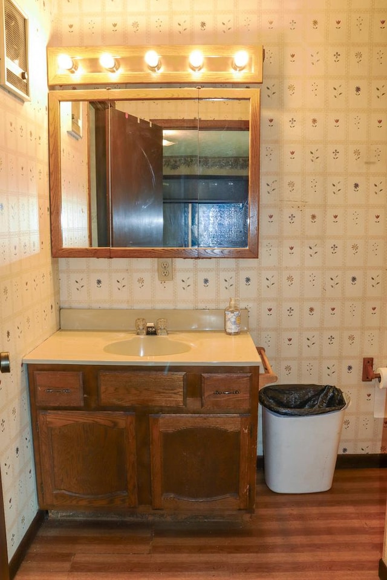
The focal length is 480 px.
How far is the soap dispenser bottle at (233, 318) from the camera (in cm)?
229.3
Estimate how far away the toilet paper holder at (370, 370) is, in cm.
247.1
